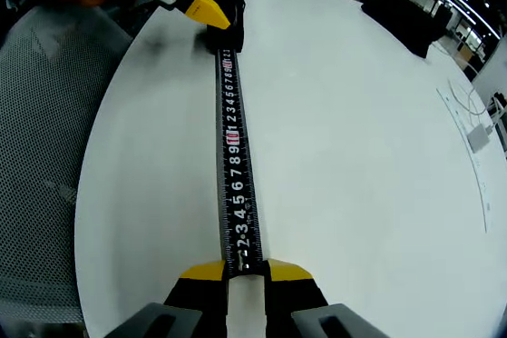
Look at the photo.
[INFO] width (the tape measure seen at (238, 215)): 2.4cm
